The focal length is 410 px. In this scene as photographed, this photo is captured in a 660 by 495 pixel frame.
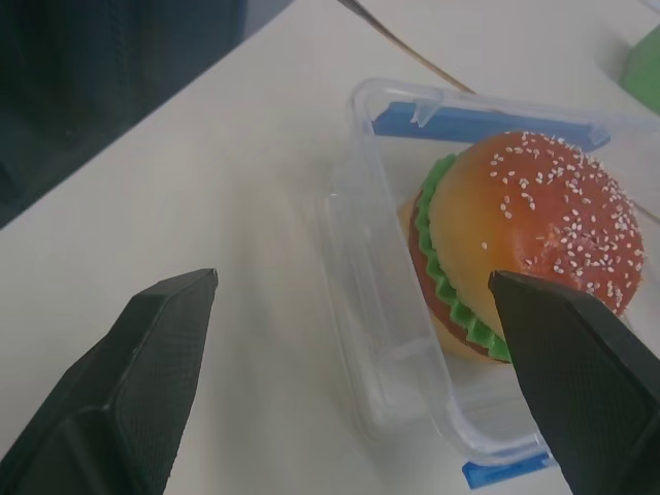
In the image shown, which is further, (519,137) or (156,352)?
(519,137)

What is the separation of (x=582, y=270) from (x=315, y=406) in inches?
4.54

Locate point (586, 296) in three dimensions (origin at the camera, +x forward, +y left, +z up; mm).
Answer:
(75, -48, -9)

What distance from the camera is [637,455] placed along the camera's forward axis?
2.27 inches

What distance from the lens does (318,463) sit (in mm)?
157

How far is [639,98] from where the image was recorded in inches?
12.62

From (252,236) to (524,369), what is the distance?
0.442 feet

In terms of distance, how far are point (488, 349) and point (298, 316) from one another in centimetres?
7.9

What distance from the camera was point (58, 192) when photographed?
0.18m

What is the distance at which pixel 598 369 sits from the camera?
0.06 metres

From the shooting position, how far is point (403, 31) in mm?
290

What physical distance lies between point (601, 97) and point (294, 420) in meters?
0.33

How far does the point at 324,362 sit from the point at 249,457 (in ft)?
0.15

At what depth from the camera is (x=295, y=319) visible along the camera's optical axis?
0.588ft

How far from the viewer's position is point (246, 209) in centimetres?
19.7

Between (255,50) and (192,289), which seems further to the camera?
(255,50)

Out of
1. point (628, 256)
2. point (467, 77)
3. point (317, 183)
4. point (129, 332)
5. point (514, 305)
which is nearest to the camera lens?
point (129, 332)

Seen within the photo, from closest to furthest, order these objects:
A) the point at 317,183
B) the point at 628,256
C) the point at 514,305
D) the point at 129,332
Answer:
the point at 129,332 < the point at 514,305 < the point at 628,256 < the point at 317,183

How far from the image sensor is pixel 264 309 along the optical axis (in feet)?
0.58

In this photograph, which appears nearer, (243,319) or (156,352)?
(156,352)

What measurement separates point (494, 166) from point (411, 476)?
0.421ft

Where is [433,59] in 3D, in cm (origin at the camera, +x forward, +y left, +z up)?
(28.3, -7.3, 13.3)

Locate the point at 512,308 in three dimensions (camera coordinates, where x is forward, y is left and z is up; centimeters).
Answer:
(9.3, -4.2, -1.4)
